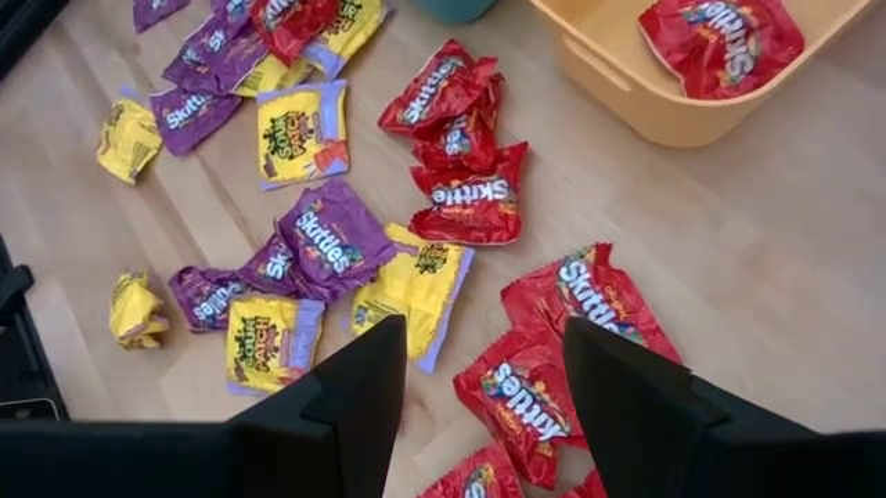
In standard image coordinates, is the x value of the orange bin at [607, 60] greater than half the image width?
a: no
b: yes
b
Of right or left, which half of the picture contains the part of the orange bin at [607, 60]?
a: right
b: left
a
